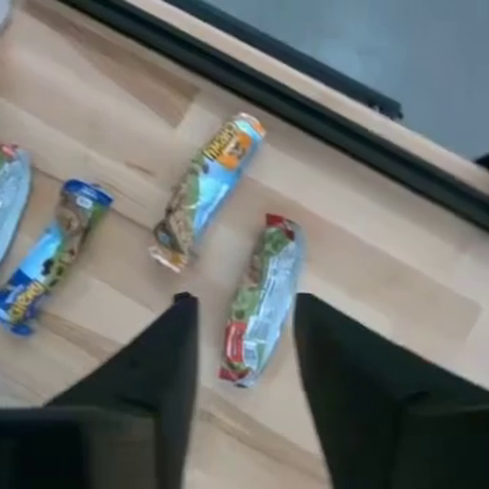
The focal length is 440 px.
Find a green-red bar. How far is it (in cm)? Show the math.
Pixel: (260, 299)
Endpoints: (232, 381), (294, 221)
Size in pixels = √((294 - 232)² + (381 - 221)²) = 172 px
Physical size ≈ 12.7 cm
Depth = focal length × physical size / size in pixels = 440 × 12.7 / 172 = 32.5 cm
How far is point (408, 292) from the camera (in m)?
0.34
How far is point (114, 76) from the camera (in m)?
0.37
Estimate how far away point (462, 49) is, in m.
1.19
